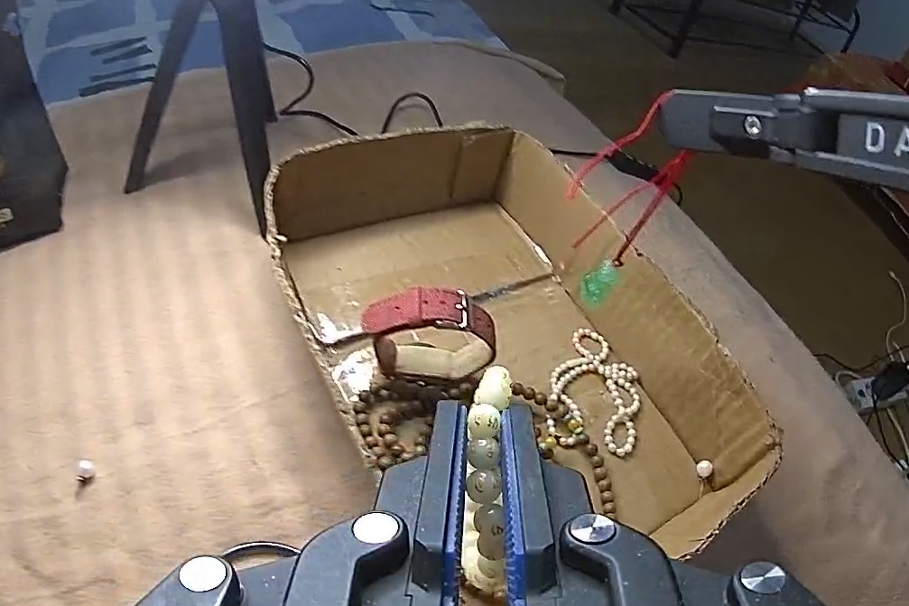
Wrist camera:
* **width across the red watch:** 5.9 cm
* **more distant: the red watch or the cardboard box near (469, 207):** the cardboard box
